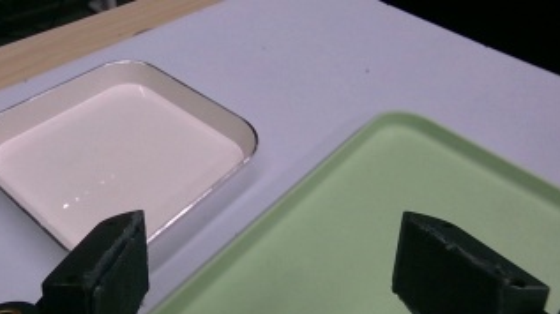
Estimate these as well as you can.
need width of the dish
Answer in a sentence.
It's about 14.9 centimetres across.
How much distance separates the camera from the dish? Tell me briefly.
27.6 centimetres from the camera.
